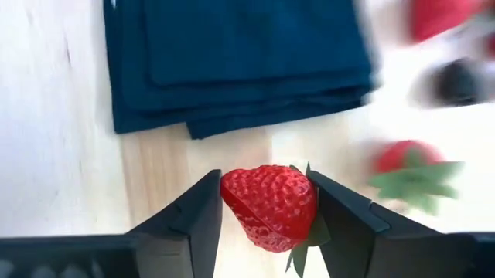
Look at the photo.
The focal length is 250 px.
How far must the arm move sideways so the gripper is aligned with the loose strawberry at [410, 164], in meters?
0.075 m to the right

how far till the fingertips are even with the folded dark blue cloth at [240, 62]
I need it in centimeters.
3.6 cm

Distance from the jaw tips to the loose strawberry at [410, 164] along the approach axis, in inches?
0.9 in

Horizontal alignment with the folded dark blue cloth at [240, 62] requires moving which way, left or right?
Left

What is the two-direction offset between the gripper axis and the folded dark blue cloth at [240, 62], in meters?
0.013 m to the left, 0.047 m up

